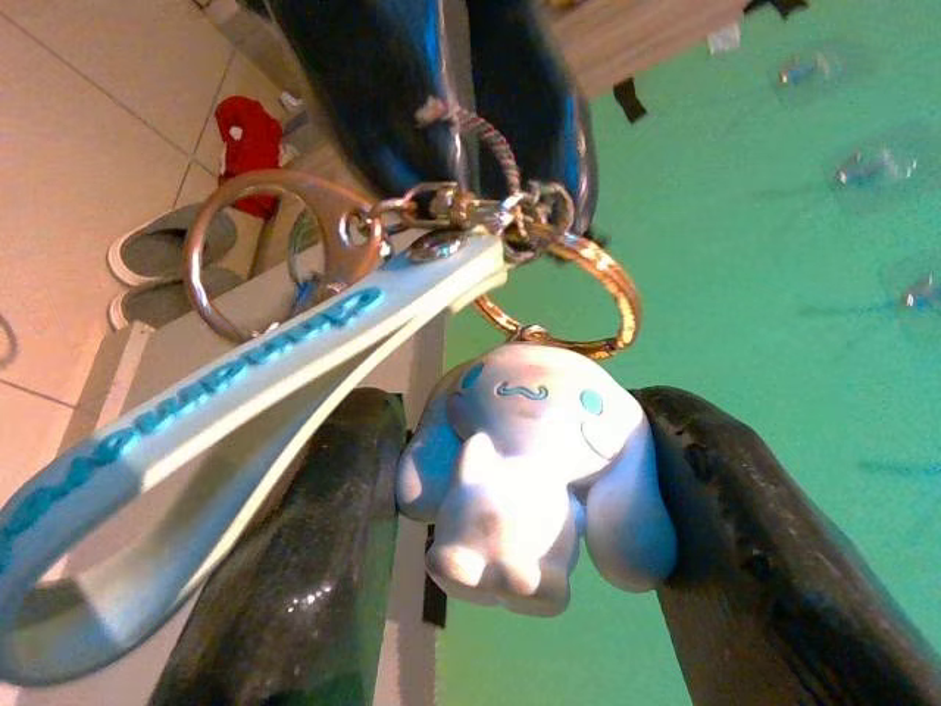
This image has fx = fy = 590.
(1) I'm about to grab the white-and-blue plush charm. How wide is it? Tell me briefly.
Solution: My estimate is 3.7 cm.
